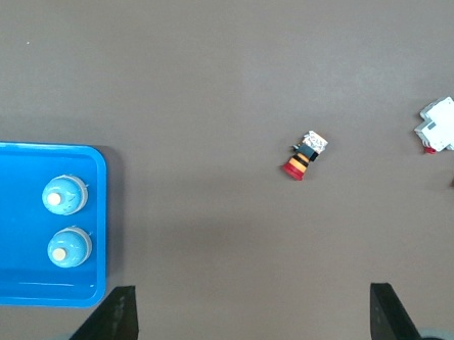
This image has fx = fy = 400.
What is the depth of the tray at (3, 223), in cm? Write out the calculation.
Real size ≈ 26.2 cm
Opposite edges: (28, 143), (28, 304)
Apparent size = 304 - 143 = 161 px
Distance = focal length · real size / apparent size = 400 · 26.2 / 161 = 65.1 cm
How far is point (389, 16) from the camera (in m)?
0.627
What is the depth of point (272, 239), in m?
0.654
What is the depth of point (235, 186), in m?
0.648
